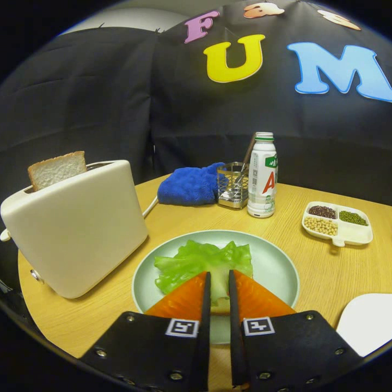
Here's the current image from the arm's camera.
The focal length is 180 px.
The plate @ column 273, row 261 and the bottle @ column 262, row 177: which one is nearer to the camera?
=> The plate
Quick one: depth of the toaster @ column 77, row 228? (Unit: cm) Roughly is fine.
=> 17 centimetres
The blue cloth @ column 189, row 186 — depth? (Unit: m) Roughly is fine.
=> 0.45 metres
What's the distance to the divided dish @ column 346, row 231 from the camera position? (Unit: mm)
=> 279 millimetres
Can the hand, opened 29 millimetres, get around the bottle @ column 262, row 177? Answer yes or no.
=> No
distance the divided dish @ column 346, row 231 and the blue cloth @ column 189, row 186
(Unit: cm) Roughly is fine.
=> 38 centimetres
